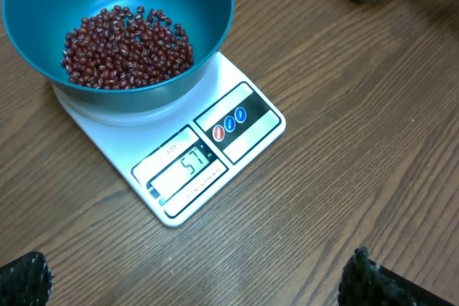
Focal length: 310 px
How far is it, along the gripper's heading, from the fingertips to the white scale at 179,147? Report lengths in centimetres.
18.1 centimetres in the pointing direction.
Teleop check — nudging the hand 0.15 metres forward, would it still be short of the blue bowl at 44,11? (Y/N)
Y.
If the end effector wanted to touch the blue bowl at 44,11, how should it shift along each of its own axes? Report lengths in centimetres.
In the gripper's frame, the offset from the fingertips to the blue bowl at 44,11 is 13.2 centimetres to the left, 7.1 centimetres up and 21.5 centimetres forward.
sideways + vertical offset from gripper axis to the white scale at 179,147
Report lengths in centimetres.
To line the gripper up with the white scale at 179,147 in its own frame, it should move 1.9 centimetres to the left and 3.8 centimetres down.
